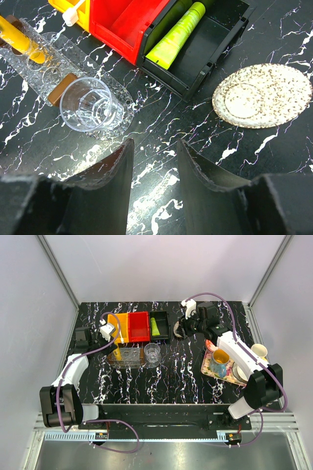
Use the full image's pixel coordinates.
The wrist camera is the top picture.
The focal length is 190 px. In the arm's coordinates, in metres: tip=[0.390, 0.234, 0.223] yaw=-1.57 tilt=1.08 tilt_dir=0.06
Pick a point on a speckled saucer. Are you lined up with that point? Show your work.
Speckled saucer: at (261, 95)
Spot straight below the gripper: (171, 153)
Offset right in the picture ~ 0.165 m
Offset up in the picture ~ 0.099 m
Picture right, in the arm's axes = (cos(yaw), sin(yaw)) = (cos(-1.57), sin(-1.57)) = (0.001, -1.000)
Picture up, in the arm's axes = (-sin(yaw), cos(yaw)) = (1.000, 0.001)
Move = offset right * picture right + offset up * picture up = 0.165 * (0.001, -1.000) + 0.099 * (1.000, 0.001) = (0.099, -0.165) m
Target = tip + move = (0.390, 0.234) + (0.099, -0.165) = (0.489, 0.069) m
Length of the move = sqrt(0.099**2 + (-0.165)**2) = 0.192 m
Lined up (within 0.02 m)? 0.192 >= 0.02, so no
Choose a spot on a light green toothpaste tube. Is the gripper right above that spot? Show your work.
Light green toothpaste tube: at (178, 34)
Spot straight below the gripper: (171, 153)
Offset right in the picture ~ 0.020 m
Offset up in the picture ~ 0.205 m
Picture right, in the arm's axes = (cos(yaw), sin(yaw)) = (cos(-1.57), sin(-1.57)) = (0.001, -1.000)
Picture up, in the arm's axes = (-sin(yaw), cos(yaw)) = (1.000, 0.001)
Move = offset right * picture right + offset up * picture up = 0.020 * (0.001, -1.000) + 0.205 * (1.000, 0.001) = (0.205, -0.020) m
Target = tip + move = (0.390, 0.234) + (0.205, -0.020) = (0.595, 0.214) m
Length of the move = sqrt(0.205**2 + (-0.020)**2) = 0.206 m
Lined up (within 0.02 m)? 0.206 >= 0.02, so no
